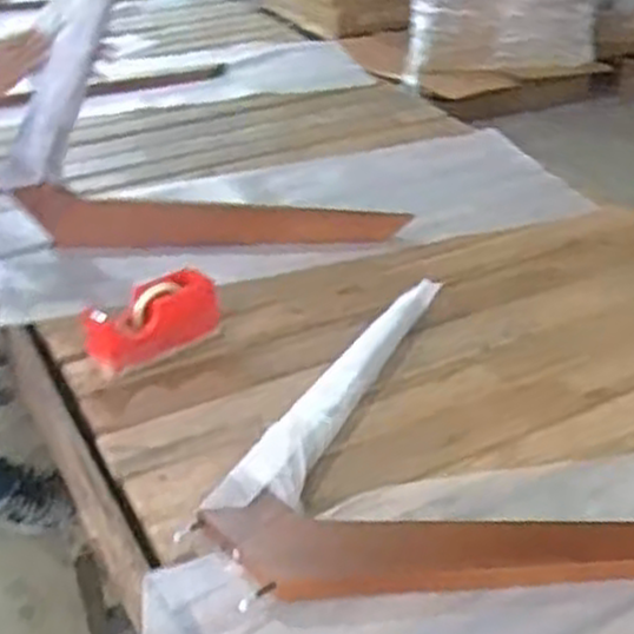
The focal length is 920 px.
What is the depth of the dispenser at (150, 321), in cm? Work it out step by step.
Edge pixels: (84, 346), (217, 294)
Real span ≈ 23.4 cm
Span in pixels = √((217 − 84)² + (346 − 294)²) = 143 px
Depth = focal length × real span / span in pixels = 920 × 23.4 / 143 = 150.5 cm
